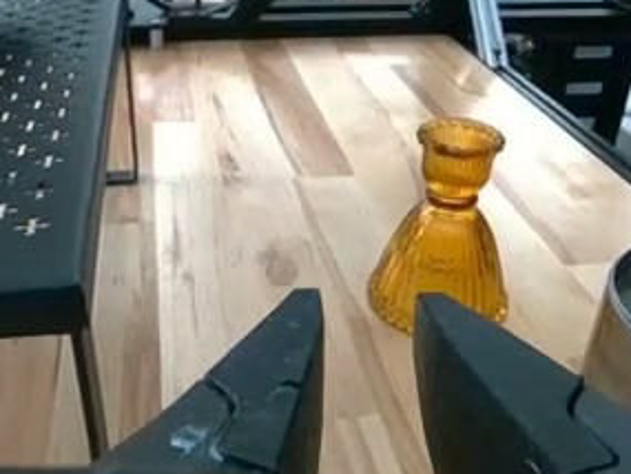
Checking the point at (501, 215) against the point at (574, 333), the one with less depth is the point at (574, 333).
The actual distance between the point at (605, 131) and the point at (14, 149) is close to 76.2 centimetres.
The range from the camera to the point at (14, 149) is 19.2 centimetres.
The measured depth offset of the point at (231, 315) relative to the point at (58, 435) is 6.8 centimetres.
